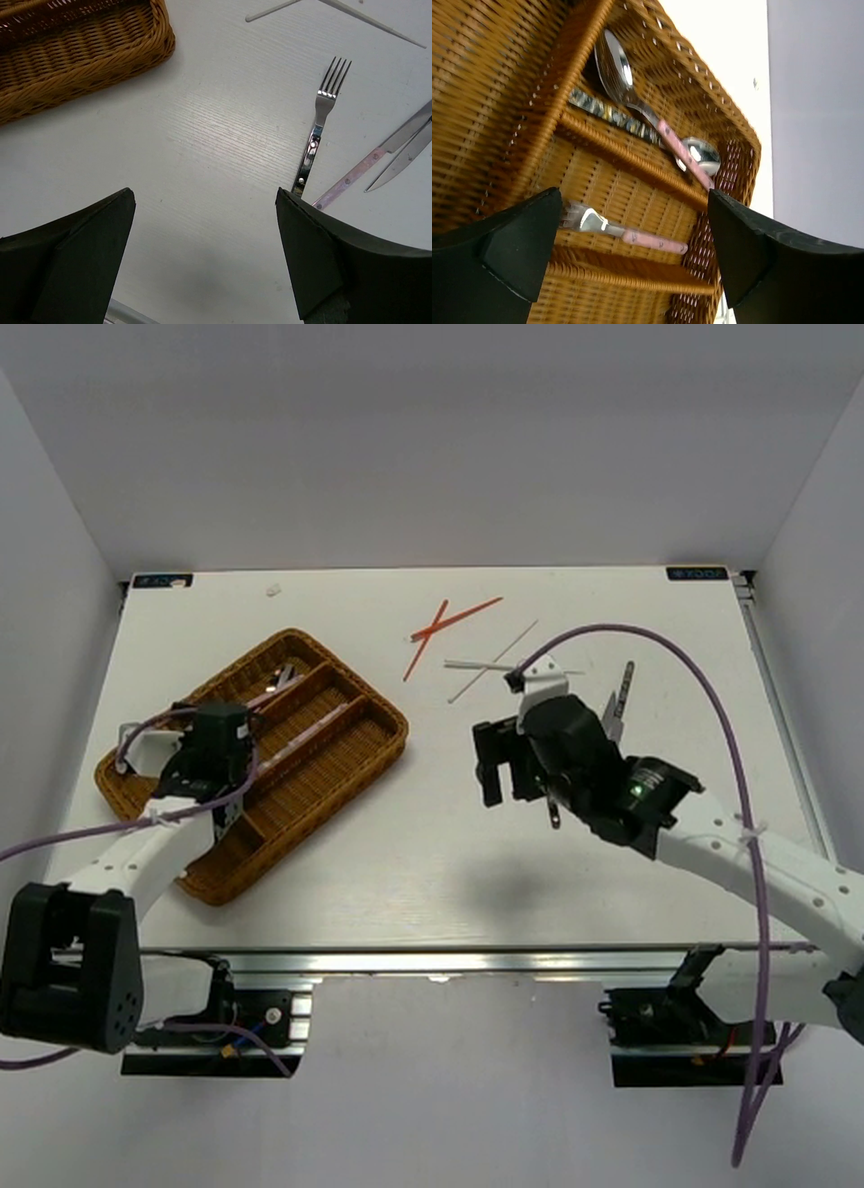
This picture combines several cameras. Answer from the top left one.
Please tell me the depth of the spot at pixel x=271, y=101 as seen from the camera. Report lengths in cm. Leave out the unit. 33.6
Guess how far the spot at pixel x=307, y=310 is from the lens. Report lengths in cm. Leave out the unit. 10.0
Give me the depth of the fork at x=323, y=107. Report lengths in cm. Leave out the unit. 33.2
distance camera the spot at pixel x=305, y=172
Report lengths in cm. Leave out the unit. 32.2
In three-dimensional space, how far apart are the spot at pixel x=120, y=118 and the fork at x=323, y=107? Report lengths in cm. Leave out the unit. 26.0
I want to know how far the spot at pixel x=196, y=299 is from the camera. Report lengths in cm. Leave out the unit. 31.7
